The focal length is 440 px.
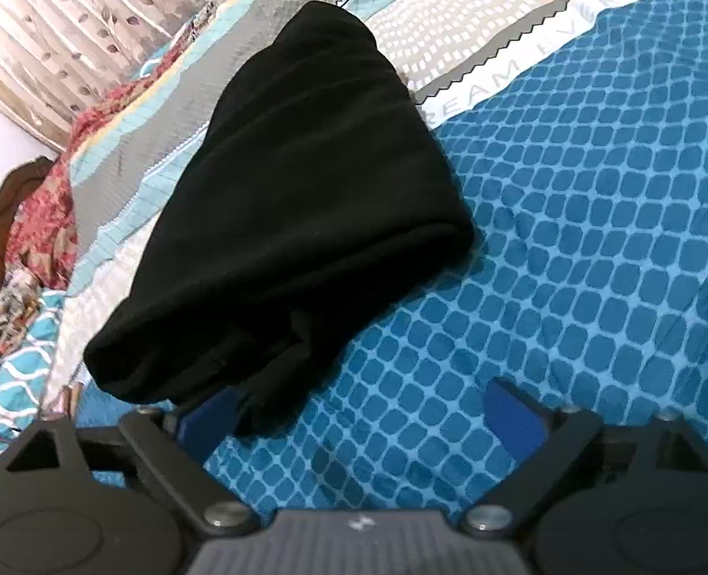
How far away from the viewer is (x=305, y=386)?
6.71 inches

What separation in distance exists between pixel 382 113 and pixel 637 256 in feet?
0.380

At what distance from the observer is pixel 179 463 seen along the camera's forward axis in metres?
0.069

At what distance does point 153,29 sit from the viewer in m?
0.957

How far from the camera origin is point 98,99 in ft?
3.530

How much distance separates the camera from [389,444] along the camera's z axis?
134 millimetres

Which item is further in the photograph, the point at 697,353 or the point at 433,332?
the point at 433,332

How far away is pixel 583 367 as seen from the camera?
9.7 cm

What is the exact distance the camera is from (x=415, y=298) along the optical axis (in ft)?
0.511

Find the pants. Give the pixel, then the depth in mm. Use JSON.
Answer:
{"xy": [297, 216], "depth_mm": 153}

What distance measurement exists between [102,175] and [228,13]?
36.3 cm

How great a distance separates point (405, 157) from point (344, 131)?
28 millimetres

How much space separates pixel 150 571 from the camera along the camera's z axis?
4.2cm

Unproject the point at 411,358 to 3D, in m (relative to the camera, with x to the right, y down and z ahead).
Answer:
(0.019, 0.024, 0.145)

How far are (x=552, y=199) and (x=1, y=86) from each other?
1.562 meters

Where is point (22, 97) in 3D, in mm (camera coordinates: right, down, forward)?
(-1046, -594, 998)

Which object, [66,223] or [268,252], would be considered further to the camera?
[66,223]

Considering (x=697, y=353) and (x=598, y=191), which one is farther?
(x=598, y=191)
